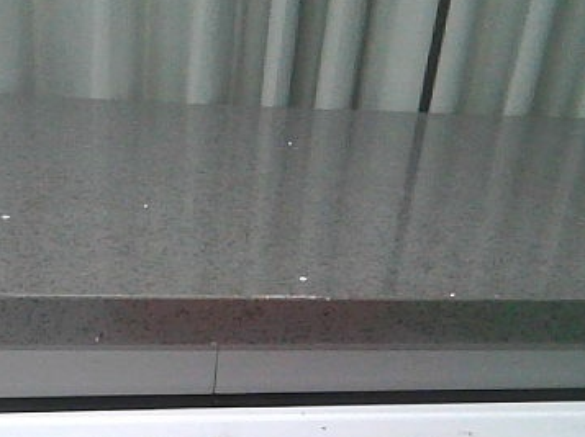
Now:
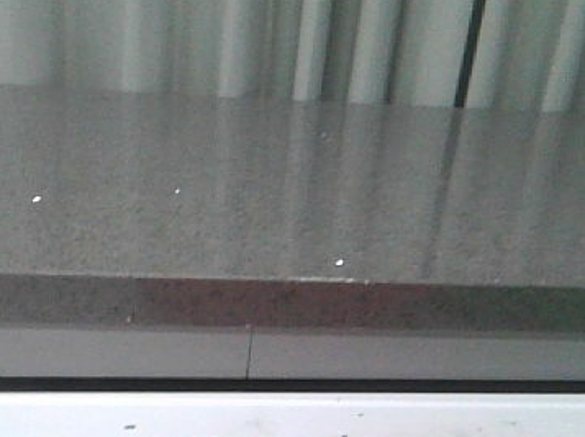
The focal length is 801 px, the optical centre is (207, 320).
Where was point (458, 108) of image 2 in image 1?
[422, 114]
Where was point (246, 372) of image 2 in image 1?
[212, 389]
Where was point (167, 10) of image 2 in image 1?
[135, 16]
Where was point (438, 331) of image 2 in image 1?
[398, 345]
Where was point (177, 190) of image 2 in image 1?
[146, 205]
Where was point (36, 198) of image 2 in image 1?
[5, 216]
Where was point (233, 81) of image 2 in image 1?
[202, 87]
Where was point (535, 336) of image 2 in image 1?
[491, 348]
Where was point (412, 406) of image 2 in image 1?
[374, 418]
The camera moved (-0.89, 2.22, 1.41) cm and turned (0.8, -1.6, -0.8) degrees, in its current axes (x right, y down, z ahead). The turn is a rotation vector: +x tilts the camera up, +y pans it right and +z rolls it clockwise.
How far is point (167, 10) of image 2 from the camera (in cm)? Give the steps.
Same point in image 1: (135, 16)
Lens distortion: small
With the camera's turn undone = (135, 16) rotated by (-0.8, 1.6, 0.8) degrees = (162, 29)
Disparity in y = 29 - 10 = 19 px
Pixels from centre = 29 - 320 = -291 px
Depth = (focal length · move down - pixels from centre · move ahead) / disparity = (801 · 2.22 - (-291) · 1.41) / 19 = (1778.22 - (-410.31)) / 19 = 2188.53 / 19 = 115.2 cm
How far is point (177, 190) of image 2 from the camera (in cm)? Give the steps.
Same point in image 1: (146, 205)
Lens distortion: small
With the camera's turn undone = (146, 205) rotated by (-0.8, 1.6, 0.8) degrees = (170, 216)
Disparity in y = 216 - 190 = 26 px
Pixels from centre = 216 - 320 = -104 px
Depth = (focal length · move down - pixels from centre · move ahead) / disparity = (801 · 2.22 - (-104) · 1.41) / 26 = (1778.22 - (-146.64)) / 26 = 1924.86 / 26 = 74.0 cm
